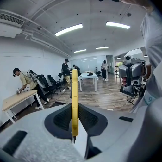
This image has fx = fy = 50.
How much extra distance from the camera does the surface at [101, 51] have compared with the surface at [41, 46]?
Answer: 321 cm
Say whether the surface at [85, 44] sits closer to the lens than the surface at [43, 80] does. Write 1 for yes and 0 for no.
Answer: 0
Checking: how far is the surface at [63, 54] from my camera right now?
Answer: 401 cm
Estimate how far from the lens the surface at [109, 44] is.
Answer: 453 cm
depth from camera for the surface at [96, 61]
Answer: 550 cm
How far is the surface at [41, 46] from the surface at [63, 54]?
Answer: 230 cm
